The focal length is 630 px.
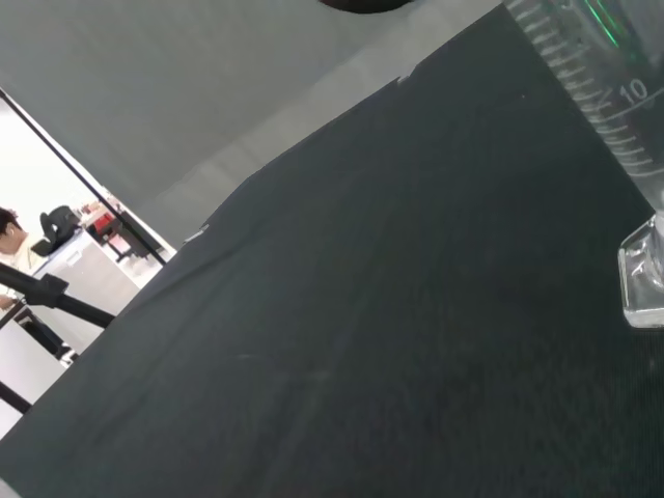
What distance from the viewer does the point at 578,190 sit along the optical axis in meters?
0.270

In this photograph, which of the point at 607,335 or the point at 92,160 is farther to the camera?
the point at 92,160

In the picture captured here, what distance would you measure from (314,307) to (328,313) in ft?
0.077

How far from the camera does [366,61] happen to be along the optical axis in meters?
1.746

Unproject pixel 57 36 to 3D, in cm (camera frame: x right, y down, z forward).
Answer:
(-87.6, -67.5, 202.3)

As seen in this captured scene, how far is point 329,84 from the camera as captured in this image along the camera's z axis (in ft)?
5.971

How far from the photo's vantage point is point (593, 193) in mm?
259

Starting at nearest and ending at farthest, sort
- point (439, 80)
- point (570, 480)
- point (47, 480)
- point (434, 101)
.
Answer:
point (570, 480)
point (47, 480)
point (434, 101)
point (439, 80)

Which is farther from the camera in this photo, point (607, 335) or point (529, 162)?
point (529, 162)

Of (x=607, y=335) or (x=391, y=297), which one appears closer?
(x=607, y=335)

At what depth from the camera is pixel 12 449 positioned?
0.569 meters

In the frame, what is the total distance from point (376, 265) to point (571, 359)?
172 millimetres

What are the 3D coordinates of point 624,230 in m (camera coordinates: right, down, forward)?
(0.102, -0.007, 0.225)

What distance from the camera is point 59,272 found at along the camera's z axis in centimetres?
260.7

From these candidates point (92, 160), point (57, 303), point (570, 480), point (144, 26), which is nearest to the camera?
point (570, 480)

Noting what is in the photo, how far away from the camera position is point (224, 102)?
1.966m

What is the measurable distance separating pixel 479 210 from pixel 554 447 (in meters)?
0.169

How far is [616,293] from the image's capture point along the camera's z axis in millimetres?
200

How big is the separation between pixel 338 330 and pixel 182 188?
79.29 inches

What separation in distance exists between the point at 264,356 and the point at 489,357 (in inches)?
6.46

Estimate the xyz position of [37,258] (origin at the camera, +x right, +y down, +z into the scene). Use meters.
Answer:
(-1.397, 0.042, 3.009)

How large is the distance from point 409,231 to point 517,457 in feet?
0.650

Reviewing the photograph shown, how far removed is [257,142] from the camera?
201.4 centimetres
